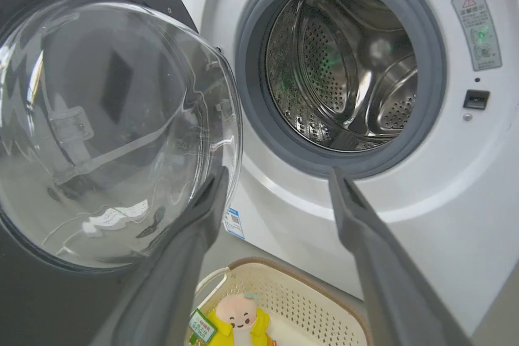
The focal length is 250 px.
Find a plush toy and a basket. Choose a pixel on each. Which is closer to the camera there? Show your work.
Plush toy: pixel (242, 322), depth ≈ 43.0 cm
Basket: pixel (312, 319), depth ≈ 48.9 cm
Compare the depths: 43.0 < 48.9
Closer: plush toy
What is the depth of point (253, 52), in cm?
45.6
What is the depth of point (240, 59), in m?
0.452
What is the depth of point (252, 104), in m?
0.488
